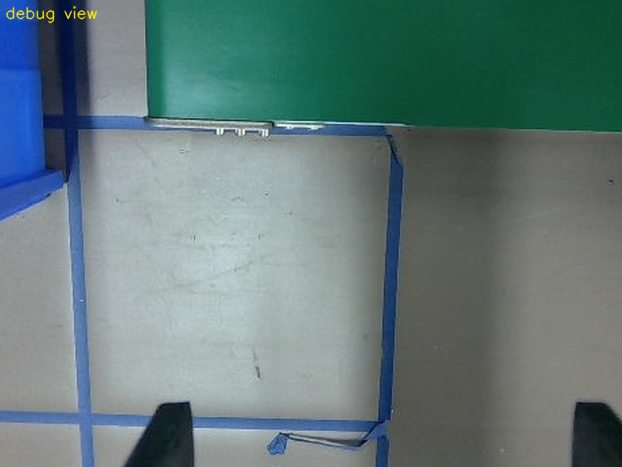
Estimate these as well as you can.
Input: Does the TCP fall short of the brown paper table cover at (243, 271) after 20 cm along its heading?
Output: yep
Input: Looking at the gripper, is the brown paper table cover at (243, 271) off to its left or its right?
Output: left
